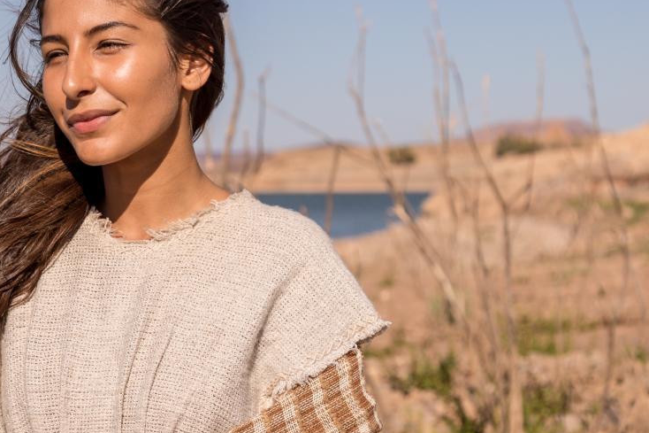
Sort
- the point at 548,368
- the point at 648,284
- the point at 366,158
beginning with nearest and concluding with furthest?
the point at 366,158, the point at 548,368, the point at 648,284

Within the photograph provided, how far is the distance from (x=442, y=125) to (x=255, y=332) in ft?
6.96

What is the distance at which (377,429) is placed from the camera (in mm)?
1391

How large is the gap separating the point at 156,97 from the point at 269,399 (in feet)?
1.41

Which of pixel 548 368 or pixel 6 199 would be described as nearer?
pixel 6 199

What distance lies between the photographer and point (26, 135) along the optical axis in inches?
65.3

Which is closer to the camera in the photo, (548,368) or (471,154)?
(471,154)

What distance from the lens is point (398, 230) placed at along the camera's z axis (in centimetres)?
576

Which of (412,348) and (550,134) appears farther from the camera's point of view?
(412,348)

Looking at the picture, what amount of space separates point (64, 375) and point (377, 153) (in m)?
1.95

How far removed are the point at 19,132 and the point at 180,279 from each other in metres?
0.43

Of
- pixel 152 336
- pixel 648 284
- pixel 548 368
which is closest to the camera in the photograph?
pixel 152 336

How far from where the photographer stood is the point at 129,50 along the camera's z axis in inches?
56.2

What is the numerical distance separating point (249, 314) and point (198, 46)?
0.40m

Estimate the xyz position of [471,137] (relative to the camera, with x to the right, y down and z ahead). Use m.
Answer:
(0.46, -0.25, 3.34)

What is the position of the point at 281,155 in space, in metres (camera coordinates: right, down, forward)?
(-0.14, -0.20, 3.55)

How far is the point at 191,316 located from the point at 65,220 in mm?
287

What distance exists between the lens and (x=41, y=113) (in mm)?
1665

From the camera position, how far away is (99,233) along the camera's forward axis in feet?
5.04

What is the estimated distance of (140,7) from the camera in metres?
1.44

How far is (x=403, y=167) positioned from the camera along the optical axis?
3.88 m

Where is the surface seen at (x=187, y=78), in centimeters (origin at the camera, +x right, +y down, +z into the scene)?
(-19, -19, 150)

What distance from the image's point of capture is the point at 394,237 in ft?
15.7
